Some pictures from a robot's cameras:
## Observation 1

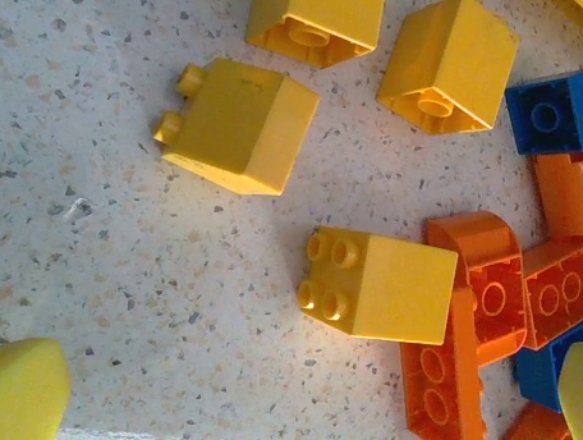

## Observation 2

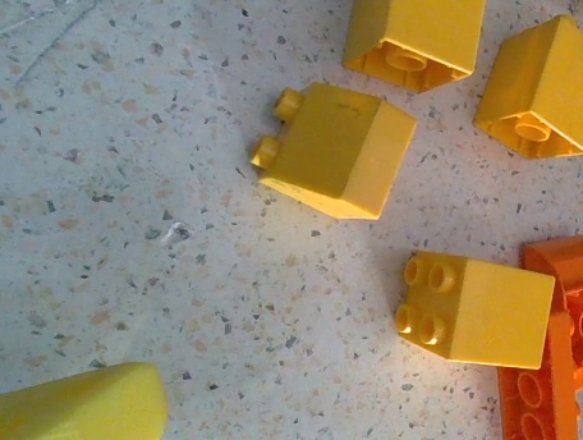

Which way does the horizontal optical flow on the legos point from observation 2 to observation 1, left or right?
left
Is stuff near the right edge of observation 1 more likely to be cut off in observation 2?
yes
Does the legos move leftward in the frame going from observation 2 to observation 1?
yes
